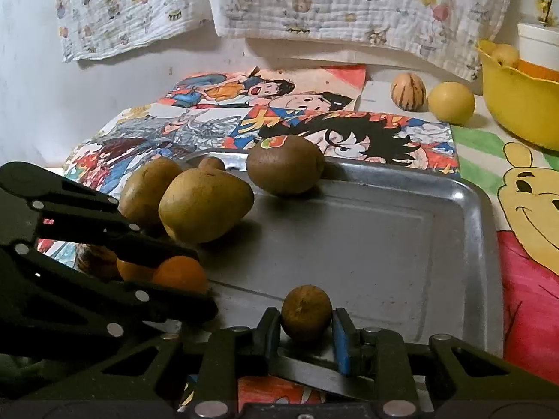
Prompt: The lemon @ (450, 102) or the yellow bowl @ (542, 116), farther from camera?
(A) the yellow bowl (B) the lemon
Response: B

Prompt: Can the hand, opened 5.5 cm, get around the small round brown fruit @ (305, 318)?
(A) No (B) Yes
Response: B

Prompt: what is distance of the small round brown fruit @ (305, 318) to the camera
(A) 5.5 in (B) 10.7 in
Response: A

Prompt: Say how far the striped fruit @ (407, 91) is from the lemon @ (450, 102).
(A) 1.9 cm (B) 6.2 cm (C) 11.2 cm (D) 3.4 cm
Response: B

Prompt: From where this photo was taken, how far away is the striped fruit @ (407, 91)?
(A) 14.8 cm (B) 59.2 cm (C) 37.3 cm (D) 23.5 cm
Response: C

